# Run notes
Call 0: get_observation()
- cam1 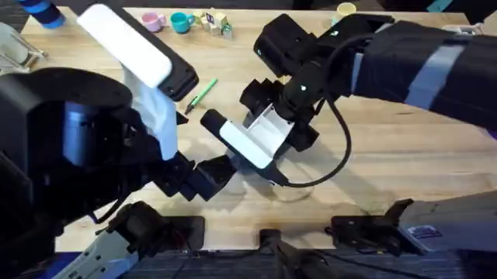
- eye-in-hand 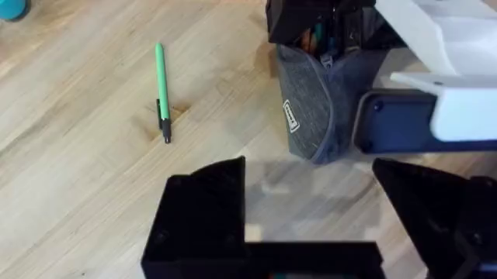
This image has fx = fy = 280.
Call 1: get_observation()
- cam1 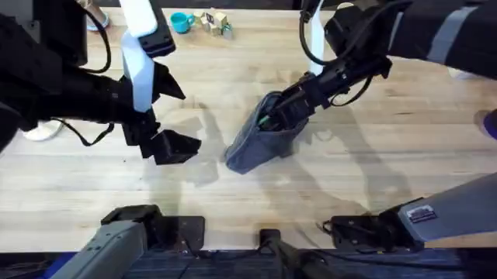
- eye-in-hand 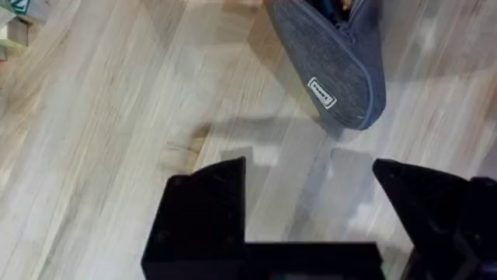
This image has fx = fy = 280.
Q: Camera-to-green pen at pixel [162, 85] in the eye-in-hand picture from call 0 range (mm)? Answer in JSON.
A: {"value_mm": 391}
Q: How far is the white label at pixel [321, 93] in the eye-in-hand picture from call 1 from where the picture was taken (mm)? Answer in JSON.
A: {"value_mm": 318}
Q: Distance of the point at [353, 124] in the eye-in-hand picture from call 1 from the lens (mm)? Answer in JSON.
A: {"value_mm": 315}
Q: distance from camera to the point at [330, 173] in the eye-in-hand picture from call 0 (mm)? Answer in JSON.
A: {"value_mm": 365}
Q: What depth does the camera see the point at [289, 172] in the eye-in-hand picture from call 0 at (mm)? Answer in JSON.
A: {"value_mm": 369}
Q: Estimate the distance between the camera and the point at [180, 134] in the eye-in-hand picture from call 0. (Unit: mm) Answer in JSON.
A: {"value_mm": 386}
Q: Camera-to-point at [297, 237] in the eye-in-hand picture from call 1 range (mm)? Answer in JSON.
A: {"value_mm": 353}
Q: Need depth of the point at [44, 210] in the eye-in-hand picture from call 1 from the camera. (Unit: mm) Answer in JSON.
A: {"value_mm": 377}
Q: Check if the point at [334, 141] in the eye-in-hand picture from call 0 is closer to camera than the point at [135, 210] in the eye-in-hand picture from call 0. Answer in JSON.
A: {"value": true}
